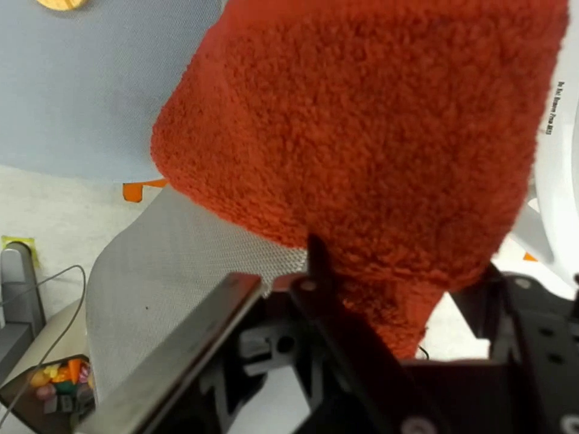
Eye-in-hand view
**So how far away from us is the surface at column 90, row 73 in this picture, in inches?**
Around 22.4 in.

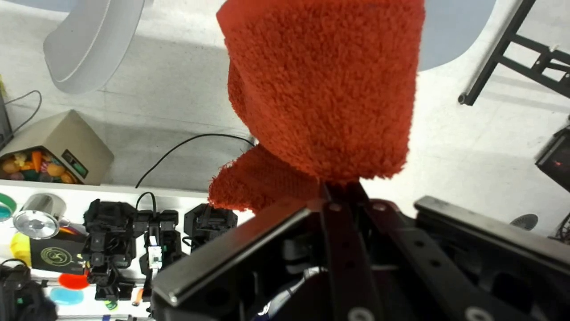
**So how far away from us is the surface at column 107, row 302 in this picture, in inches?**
Around 42.6 in.

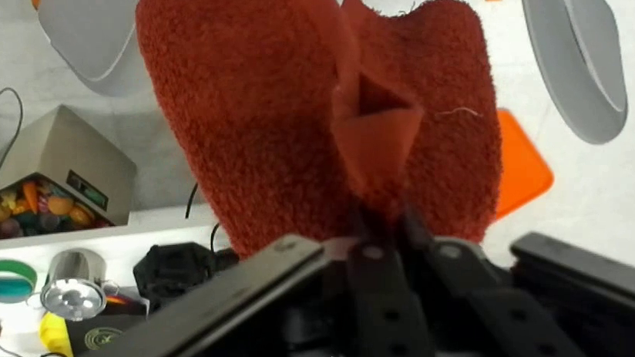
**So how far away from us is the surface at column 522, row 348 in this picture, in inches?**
Around 3.5 in.

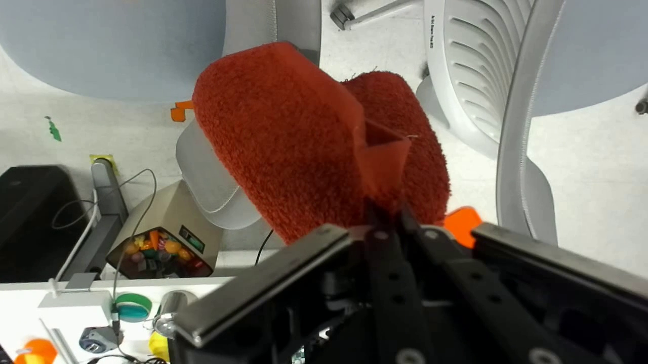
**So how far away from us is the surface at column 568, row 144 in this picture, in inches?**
Around 54.5 in.

